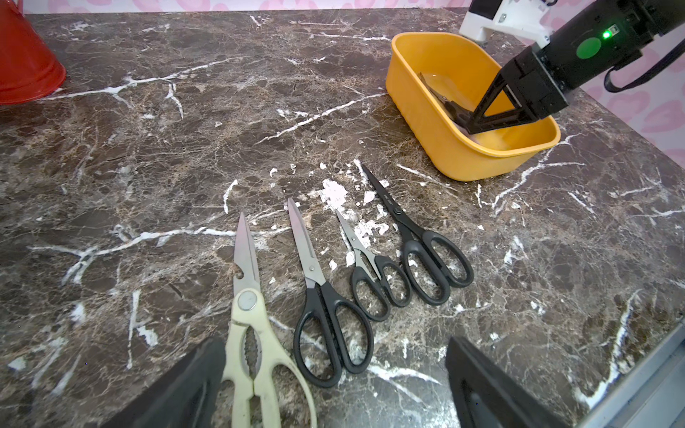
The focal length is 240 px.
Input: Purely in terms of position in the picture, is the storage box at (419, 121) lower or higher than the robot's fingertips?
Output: Higher
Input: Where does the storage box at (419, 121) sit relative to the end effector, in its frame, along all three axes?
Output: Right 116 millimeters, up 44 millimeters, forward 282 millimeters
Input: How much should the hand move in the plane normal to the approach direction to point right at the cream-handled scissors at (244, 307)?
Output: Left 74 millimeters, down 67 millimeters
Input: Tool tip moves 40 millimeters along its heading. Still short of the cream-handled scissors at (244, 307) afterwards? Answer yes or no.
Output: Yes
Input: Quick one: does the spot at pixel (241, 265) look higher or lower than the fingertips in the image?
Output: Higher
